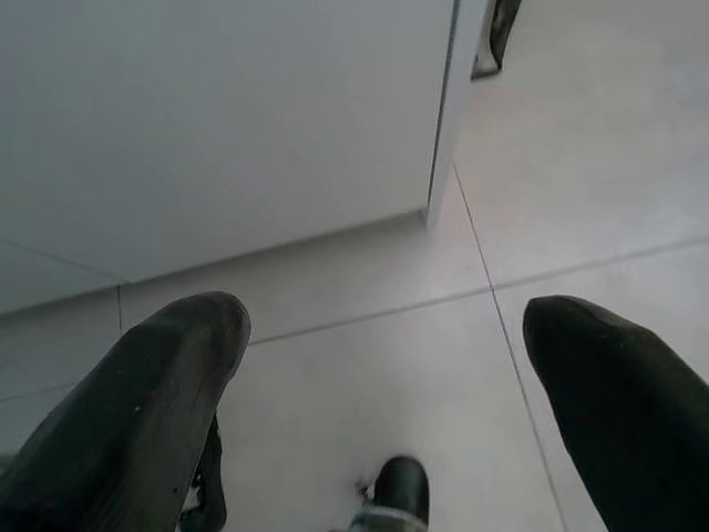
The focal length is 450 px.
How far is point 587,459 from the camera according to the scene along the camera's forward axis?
3.14 inches

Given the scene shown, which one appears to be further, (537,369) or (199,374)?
(537,369)

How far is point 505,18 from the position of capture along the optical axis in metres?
0.665

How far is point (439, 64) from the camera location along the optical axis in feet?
1.137

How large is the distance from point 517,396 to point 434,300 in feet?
0.543

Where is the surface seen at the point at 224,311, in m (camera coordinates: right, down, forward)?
(-0.027, 0.011, 0.093)

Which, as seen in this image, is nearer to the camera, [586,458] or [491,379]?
[586,458]

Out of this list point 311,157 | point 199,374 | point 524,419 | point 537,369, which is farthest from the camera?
point 524,419

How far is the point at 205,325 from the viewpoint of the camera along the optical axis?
0.268ft

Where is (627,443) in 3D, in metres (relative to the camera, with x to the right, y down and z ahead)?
(0.042, 0.028, 0.068)

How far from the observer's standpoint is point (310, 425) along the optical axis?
622 millimetres

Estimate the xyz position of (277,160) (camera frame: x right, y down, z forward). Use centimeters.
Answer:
(-7.5, -9.9, 43.8)

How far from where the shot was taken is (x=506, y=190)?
645 mm

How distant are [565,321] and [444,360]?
548mm

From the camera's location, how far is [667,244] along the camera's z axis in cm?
60.6

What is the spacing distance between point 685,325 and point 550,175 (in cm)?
26.3

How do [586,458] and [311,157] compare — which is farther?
[311,157]

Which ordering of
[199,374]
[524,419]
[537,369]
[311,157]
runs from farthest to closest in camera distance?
[524,419] > [311,157] > [537,369] > [199,374]

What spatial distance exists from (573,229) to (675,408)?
24.60 inches

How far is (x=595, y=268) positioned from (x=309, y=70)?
1.593 feet

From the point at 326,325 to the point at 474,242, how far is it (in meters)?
0.243

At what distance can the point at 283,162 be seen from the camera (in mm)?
444

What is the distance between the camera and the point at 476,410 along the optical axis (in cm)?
59.7
